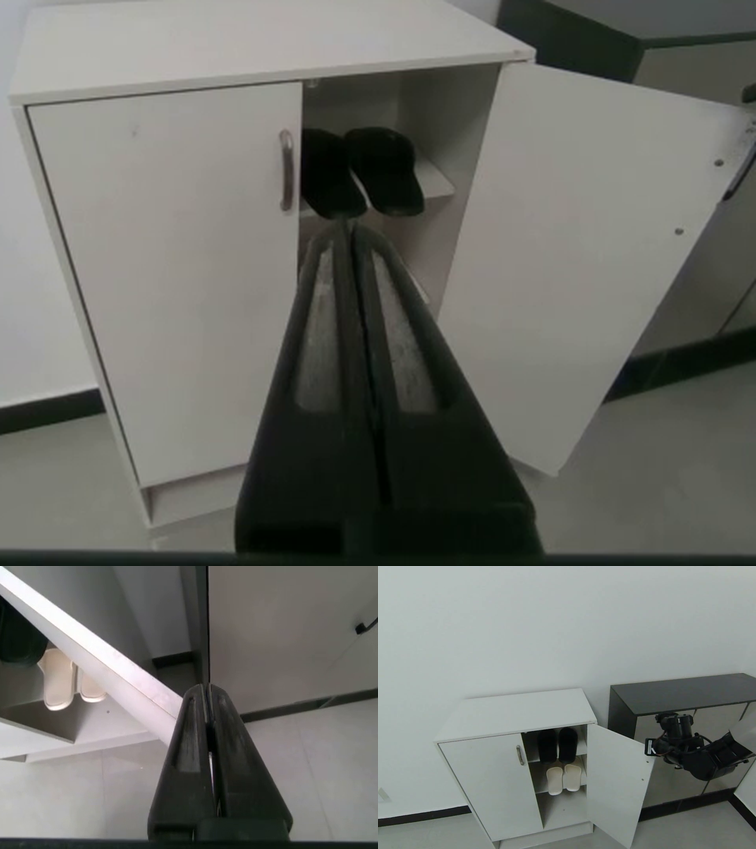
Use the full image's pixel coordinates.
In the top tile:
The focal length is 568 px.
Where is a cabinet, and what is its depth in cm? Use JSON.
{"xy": [255, 35], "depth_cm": 61.3}
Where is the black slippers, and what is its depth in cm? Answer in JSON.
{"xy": [361, 168], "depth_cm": 82.5}
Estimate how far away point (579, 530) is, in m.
1.107
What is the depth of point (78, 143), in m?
0.510
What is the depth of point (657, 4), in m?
0.781
